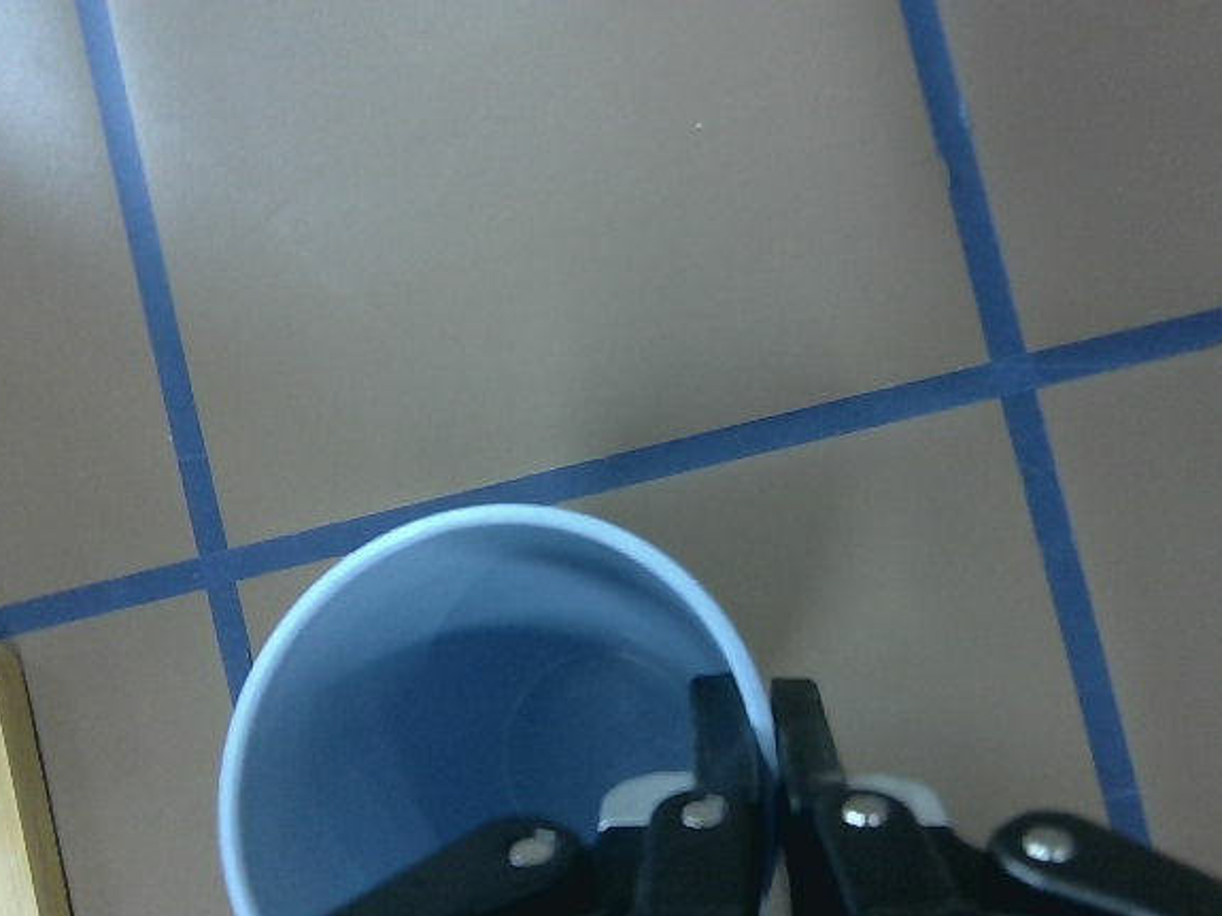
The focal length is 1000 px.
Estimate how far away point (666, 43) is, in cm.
28.5
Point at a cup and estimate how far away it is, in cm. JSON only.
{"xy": [491, 664], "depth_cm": 23.0}
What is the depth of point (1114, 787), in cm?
26.9
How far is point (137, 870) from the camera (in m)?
0.303
